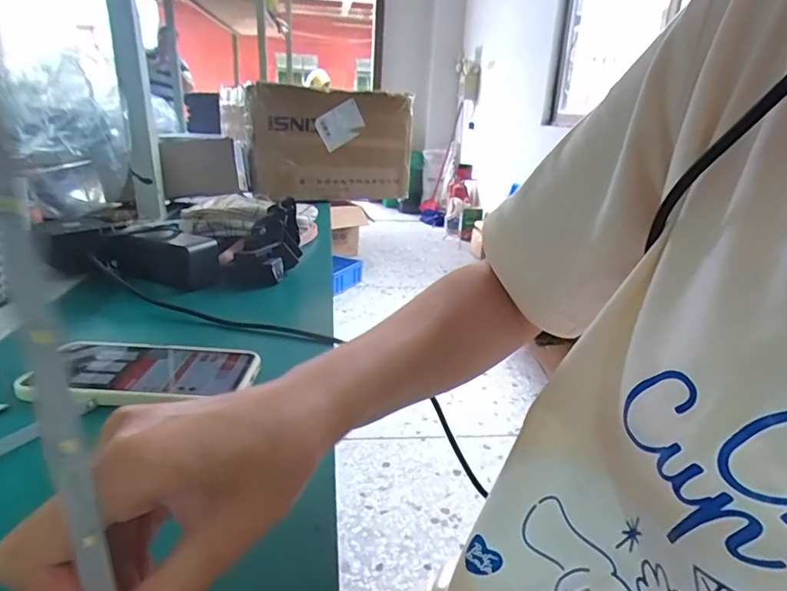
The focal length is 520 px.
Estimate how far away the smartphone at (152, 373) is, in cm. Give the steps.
Edges: (22, 374), (252, 384)
True size across the view ≈ 18.2 cm
Size in pixels = √((252 - 22)² + (384 - 374)²) = 230 px
Depth = focal length · true size / size in pixels = 520 · 18.2 / 230 = 41.1 cm
